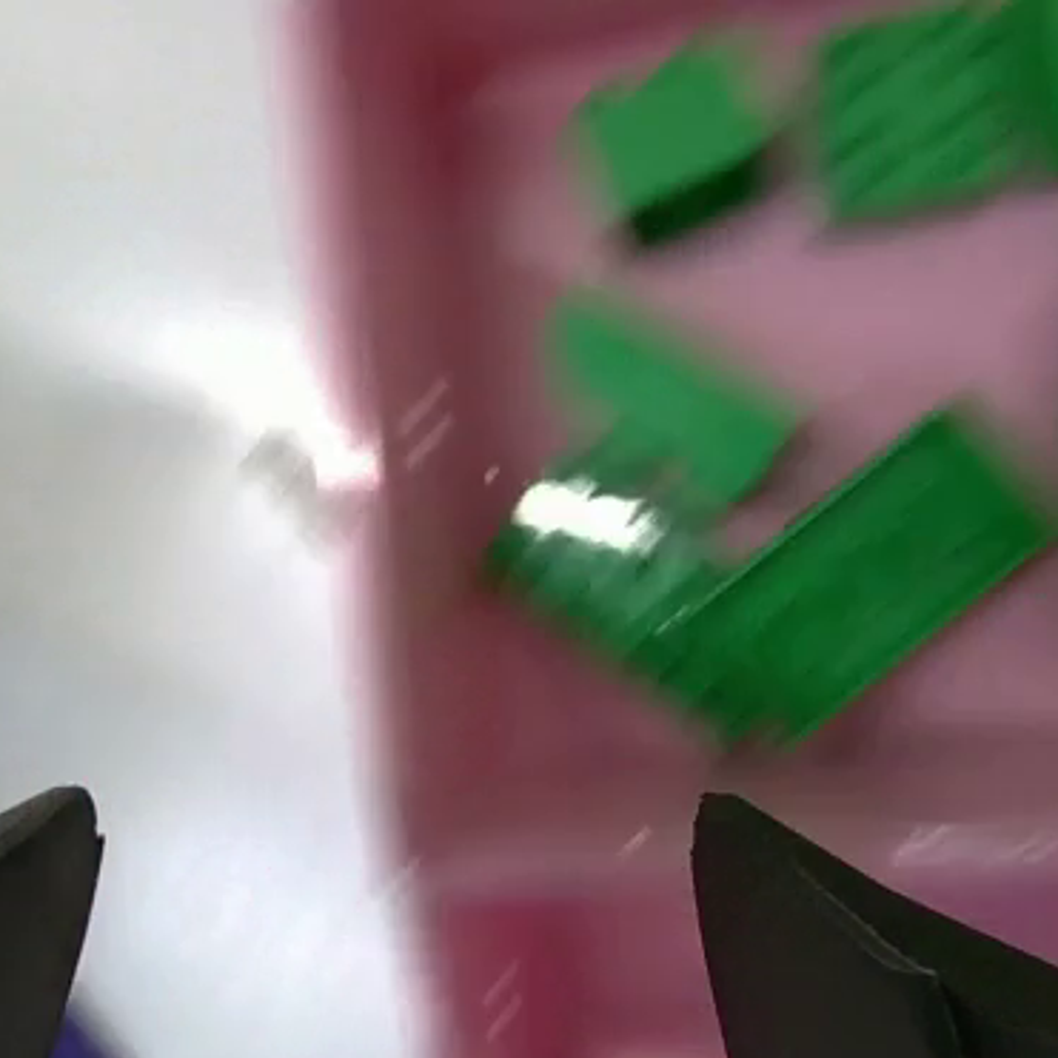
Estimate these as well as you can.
the dark green lego at pixel (671, 141) width: 0.029 metres
lens-to-dark green lego at pixel (671, 141) distance: 0.191 metres
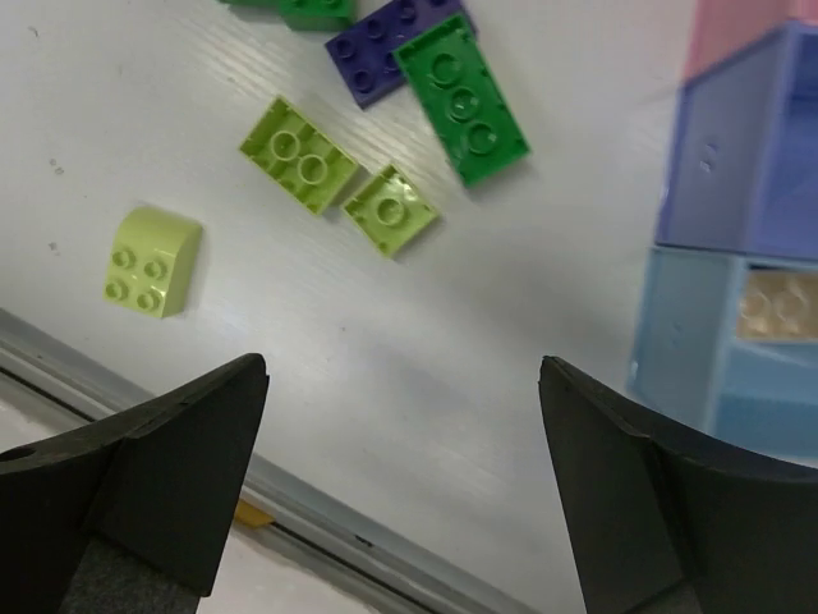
the dark green brick at pixel (444, 67) width: 0.031 metres
lens-to-purple lego at pixel (362, 50) distance: 0.224 metres
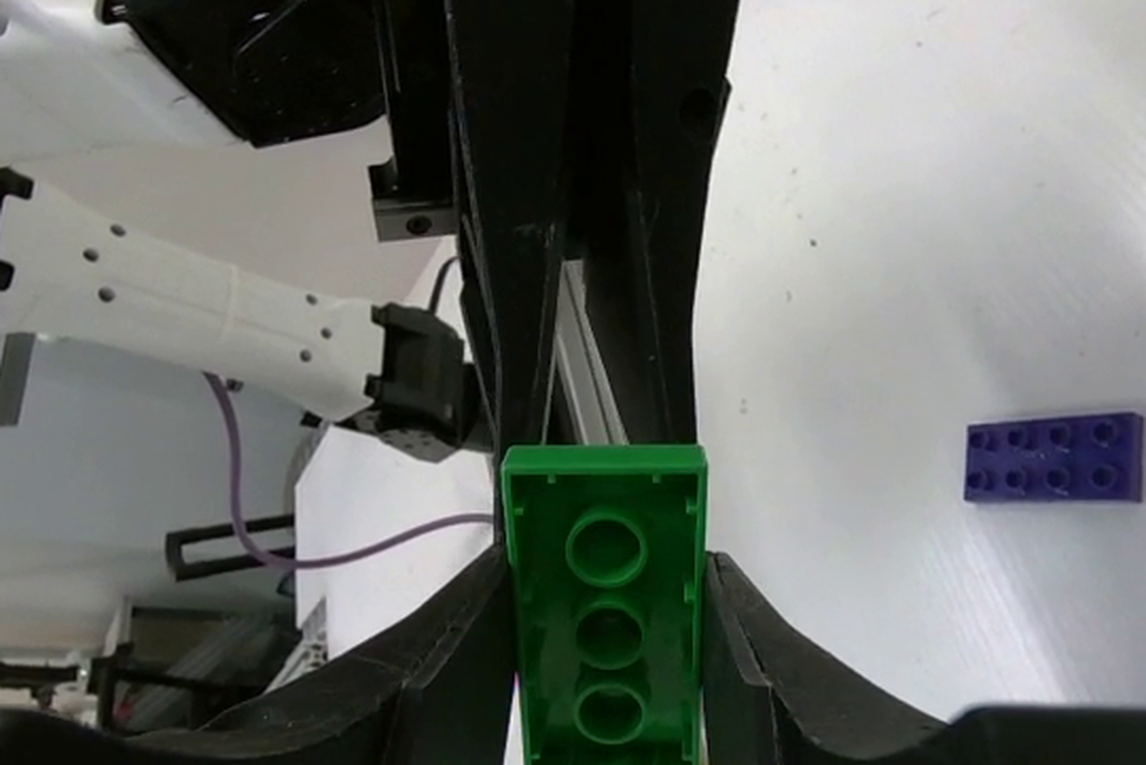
the purple lego at pixel (1051, 456) width: 0.030 metres
lens-to-dark green lego at pixel (604, 518) distance: 0.127 metres
